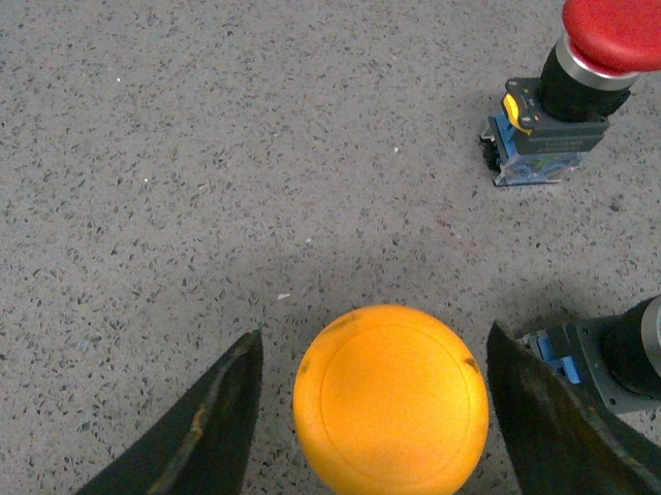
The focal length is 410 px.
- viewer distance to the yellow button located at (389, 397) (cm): 8
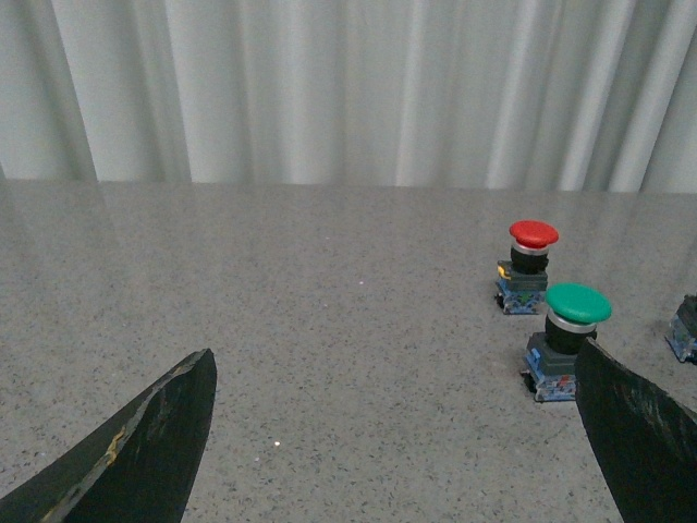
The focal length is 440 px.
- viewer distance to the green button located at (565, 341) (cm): 27
